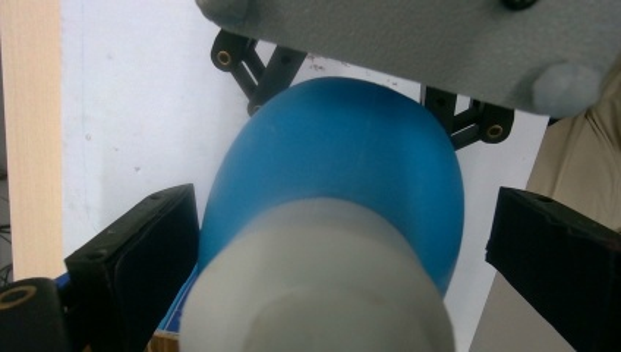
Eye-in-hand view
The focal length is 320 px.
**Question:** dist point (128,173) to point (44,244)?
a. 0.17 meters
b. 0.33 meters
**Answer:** a.

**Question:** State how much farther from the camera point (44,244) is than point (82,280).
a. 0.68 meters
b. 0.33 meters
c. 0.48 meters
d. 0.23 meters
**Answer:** b.

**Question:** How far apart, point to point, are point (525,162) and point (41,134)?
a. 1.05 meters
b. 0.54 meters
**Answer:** b.

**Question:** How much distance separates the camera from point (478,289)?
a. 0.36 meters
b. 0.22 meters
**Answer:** a.

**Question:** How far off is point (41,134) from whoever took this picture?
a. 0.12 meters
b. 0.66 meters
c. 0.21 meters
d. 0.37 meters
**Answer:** d.

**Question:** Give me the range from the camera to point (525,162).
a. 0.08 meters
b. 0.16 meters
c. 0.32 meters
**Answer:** c.

